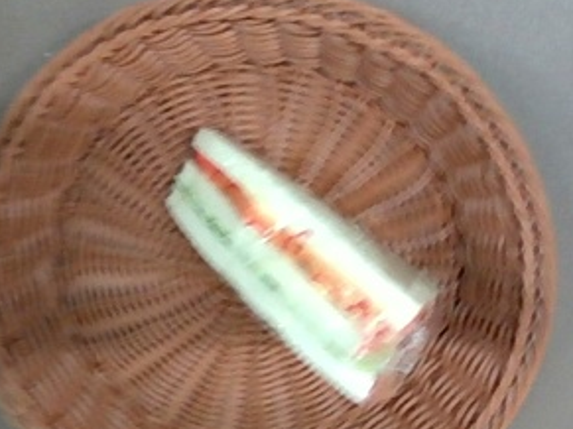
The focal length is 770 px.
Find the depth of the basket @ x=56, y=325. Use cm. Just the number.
41.5

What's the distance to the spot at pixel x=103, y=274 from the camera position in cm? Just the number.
41.5

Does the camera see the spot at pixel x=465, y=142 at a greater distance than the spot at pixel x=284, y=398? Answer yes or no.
No

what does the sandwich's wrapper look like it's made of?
It looks like clear plastic film.

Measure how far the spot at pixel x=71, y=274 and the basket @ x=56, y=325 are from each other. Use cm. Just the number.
2.9

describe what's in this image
A wrapped sandwich with red and green fillings lies in a round brown woven basket on a gray surface.

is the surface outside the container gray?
Yes, it's gray.

